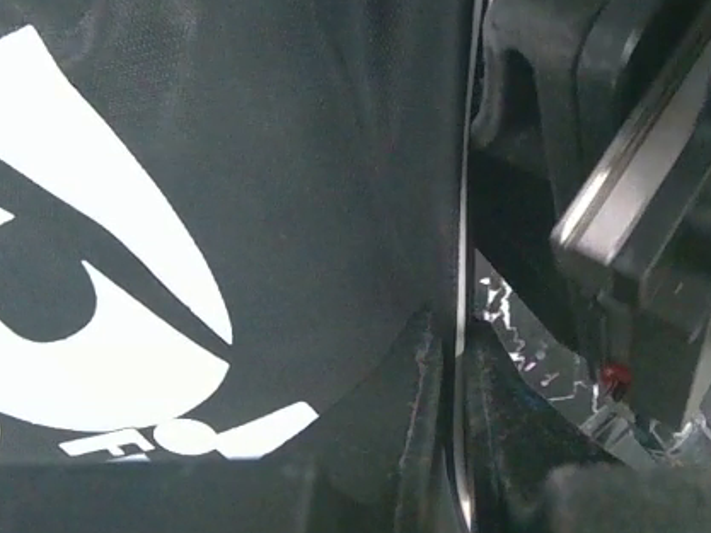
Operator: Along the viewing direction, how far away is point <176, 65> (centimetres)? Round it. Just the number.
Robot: 23
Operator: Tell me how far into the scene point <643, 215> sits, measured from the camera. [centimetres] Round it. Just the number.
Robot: 7
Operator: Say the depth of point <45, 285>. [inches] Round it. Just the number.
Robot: 10
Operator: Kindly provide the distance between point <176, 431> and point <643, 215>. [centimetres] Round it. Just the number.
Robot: 24
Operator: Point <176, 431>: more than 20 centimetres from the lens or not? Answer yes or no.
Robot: Yes
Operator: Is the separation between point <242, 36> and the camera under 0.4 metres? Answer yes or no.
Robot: Yes
